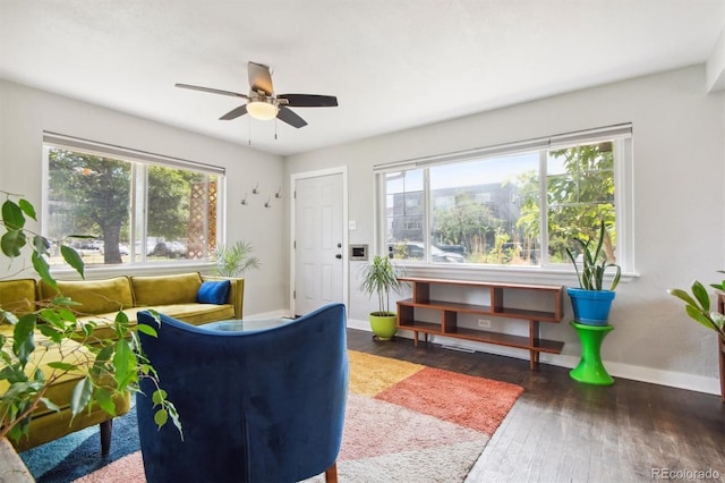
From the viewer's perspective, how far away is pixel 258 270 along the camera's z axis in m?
4.83

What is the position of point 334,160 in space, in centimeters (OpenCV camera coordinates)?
(-38, -110, 471)

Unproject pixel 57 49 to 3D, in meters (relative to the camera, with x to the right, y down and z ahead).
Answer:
(-2.13, -1.34, 2.41)

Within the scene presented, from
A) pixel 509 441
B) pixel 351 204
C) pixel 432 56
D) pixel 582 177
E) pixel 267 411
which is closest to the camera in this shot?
pixel 267 411

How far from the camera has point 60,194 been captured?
3.23m

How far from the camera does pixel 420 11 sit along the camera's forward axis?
80.7 inches

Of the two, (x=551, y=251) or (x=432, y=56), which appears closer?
(x=432, y=56)

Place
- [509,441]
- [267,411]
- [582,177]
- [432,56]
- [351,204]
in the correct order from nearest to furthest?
[267,411] < [509,441] < [432,56] < [582,177] < [351,204]

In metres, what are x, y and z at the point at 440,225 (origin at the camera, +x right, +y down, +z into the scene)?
(0.88, -0.19, 3.95)

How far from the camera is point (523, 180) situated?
11.2 ft

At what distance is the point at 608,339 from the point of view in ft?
9.48

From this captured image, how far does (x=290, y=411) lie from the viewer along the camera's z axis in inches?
45.7

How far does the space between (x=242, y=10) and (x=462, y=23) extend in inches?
52.5

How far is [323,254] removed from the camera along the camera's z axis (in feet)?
15.9

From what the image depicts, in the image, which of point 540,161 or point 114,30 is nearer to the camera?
point 114,30

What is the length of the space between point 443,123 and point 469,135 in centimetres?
35

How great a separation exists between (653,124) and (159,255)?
489 centimetres

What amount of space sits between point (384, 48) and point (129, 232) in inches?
125

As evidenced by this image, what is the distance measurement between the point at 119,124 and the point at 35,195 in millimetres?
1015

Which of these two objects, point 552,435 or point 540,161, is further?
point 540,161

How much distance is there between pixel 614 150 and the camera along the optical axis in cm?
297

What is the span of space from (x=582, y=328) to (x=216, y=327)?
2.68 m

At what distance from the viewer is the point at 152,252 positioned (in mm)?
3867
